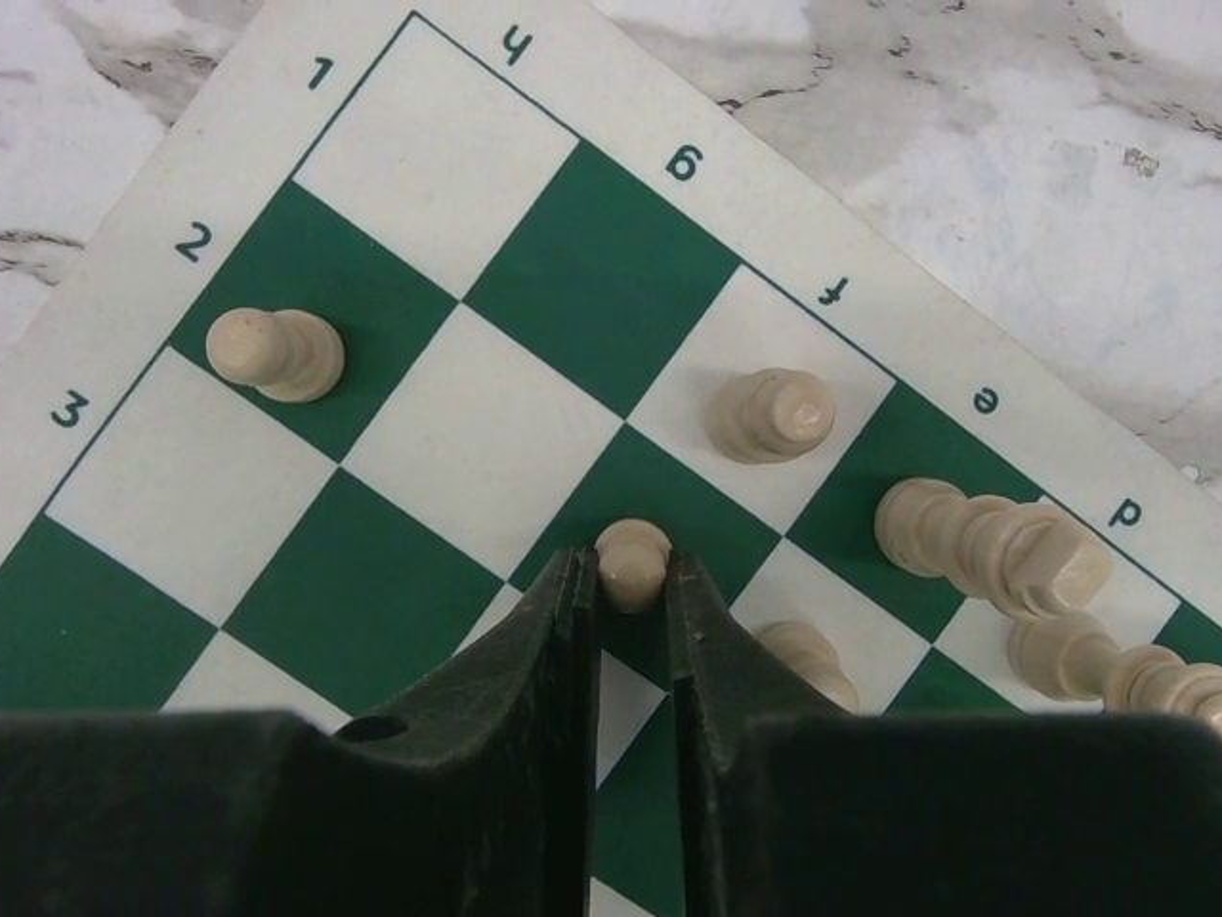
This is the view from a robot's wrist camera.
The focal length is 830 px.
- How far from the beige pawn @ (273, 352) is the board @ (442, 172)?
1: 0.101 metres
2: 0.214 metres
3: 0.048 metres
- 3
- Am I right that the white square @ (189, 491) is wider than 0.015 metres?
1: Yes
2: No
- 1
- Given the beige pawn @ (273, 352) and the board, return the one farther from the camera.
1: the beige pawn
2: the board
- 2
